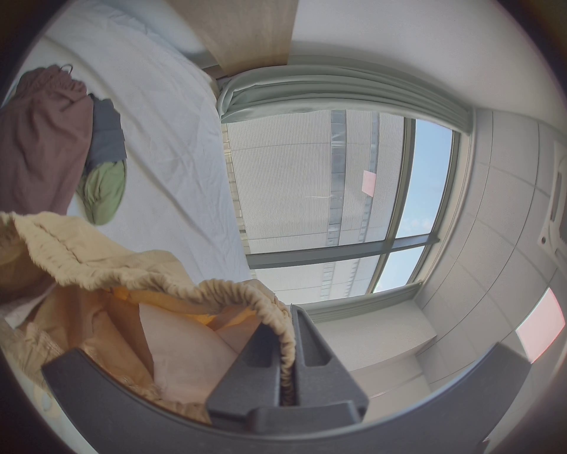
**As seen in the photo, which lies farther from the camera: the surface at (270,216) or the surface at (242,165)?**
The surface at (270,216) sits farther back.

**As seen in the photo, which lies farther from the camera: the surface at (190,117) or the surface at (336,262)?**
The surface at (336,262) sits farther back.

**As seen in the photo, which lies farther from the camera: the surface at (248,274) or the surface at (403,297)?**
The surface at (403,297) sits farther back.

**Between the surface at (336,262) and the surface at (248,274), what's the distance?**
approx 97 centimetres

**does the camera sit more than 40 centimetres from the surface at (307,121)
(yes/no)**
Yes

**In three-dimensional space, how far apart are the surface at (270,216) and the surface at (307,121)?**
Close to 87 centimetres.

